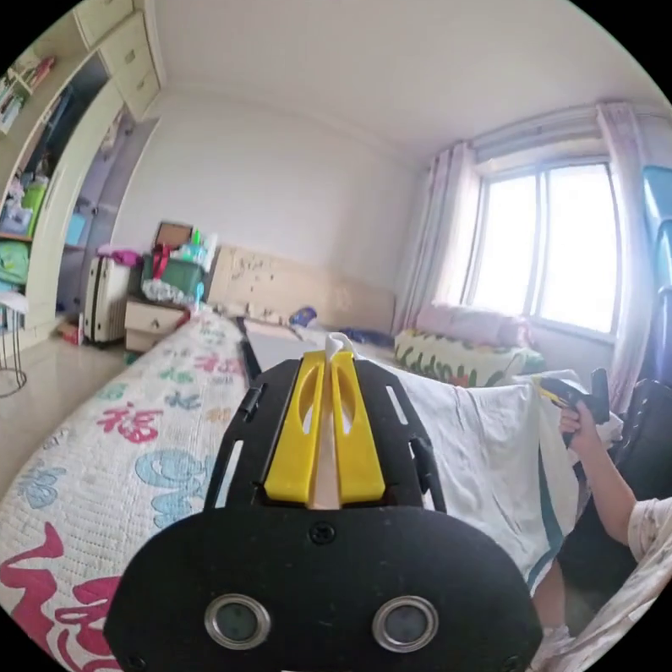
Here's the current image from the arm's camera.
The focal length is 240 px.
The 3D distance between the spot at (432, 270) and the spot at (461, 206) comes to 3.1 ft.
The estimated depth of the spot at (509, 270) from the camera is 7.6 ft.
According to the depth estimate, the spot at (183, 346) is 3.3 ft from the camera.
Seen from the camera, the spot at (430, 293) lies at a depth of 9.0 ft.
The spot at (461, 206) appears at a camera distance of 8.2 ft.
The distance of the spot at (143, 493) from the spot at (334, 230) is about 10.7 ft.
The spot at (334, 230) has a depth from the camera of 9.9 ft.
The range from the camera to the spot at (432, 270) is 9.1 ft.
